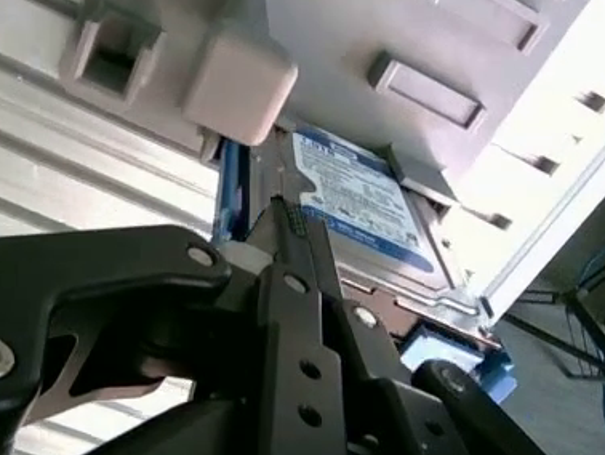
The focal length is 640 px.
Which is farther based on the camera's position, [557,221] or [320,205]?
[557,221]

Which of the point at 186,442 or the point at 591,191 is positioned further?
the point at 591,191

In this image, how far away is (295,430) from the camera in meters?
0.078

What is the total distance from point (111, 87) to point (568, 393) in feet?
5.182

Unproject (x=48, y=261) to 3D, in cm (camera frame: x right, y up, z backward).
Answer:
(-3.7, -0.5, -9.1)

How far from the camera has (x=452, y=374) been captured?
119 millimetres

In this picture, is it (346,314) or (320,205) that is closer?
(346,314)

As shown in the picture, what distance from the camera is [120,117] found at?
337 millimetres

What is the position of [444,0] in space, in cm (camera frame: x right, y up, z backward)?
(6.4, 10.4, -30.8)

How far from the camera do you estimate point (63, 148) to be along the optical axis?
342 millimetres

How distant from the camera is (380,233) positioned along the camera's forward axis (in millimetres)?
254

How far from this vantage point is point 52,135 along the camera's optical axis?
1.108 feet

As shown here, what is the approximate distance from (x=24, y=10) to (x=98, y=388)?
0.267 m

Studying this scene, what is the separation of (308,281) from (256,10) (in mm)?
133

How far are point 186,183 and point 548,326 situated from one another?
1.209m

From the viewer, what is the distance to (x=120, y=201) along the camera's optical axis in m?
0.359

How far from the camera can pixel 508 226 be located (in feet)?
1.275

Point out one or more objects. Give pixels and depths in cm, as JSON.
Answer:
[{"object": "label", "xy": [357, 197], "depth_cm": 27.5}]
